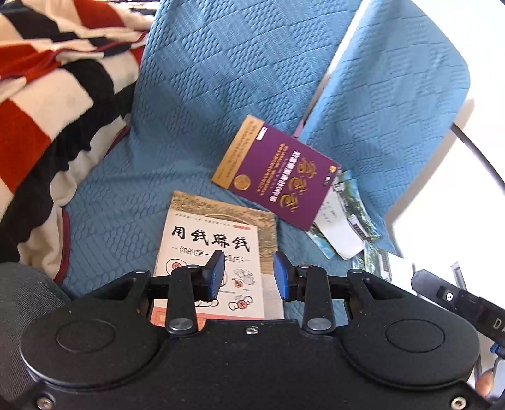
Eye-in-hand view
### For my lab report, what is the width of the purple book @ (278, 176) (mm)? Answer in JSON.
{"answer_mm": 150}

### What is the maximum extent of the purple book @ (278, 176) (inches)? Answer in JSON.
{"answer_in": 8}

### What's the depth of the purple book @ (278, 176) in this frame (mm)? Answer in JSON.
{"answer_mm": 458}

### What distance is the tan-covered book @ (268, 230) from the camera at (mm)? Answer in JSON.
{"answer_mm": 414}

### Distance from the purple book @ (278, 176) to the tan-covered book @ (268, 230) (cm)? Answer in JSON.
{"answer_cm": 11}

